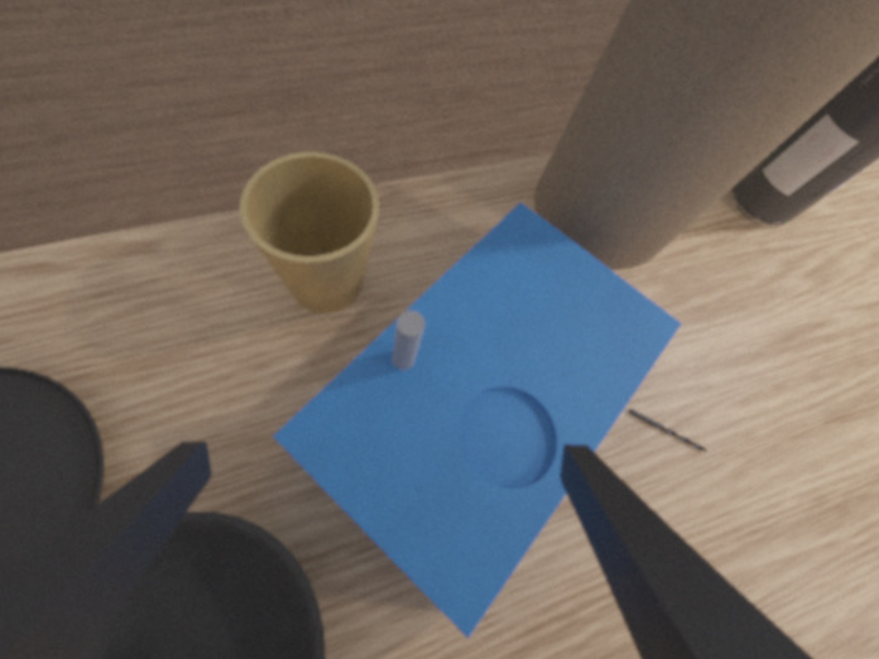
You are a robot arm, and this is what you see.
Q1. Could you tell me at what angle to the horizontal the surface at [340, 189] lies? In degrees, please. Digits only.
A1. 82

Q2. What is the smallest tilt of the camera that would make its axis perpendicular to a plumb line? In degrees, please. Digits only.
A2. 66

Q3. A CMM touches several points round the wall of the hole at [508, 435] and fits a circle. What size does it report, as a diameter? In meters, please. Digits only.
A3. 0.048

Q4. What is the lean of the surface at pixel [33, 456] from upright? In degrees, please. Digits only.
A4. 90

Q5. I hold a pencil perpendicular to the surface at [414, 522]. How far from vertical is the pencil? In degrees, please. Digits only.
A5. 0

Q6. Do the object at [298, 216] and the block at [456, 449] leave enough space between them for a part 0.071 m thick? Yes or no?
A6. No

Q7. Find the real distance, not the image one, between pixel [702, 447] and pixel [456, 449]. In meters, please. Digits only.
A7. 0.166

